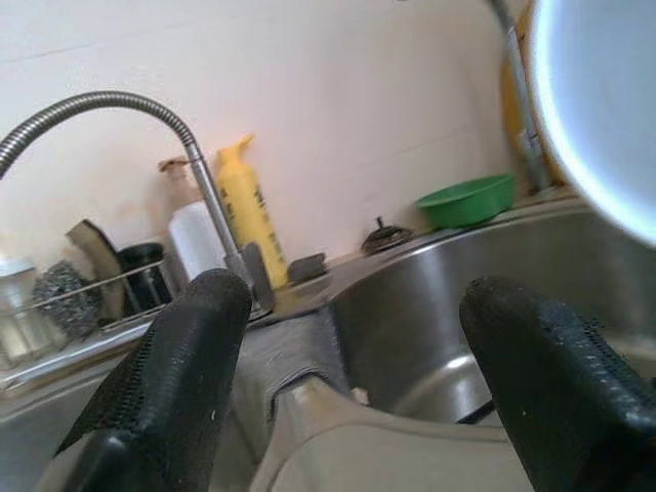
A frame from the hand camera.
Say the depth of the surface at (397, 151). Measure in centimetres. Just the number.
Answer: 63.2
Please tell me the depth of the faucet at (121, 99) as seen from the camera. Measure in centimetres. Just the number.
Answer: 37.4
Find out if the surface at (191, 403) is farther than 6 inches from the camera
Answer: No.
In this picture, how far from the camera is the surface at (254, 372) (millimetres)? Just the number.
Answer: 326
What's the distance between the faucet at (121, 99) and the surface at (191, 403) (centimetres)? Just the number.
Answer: 38.4
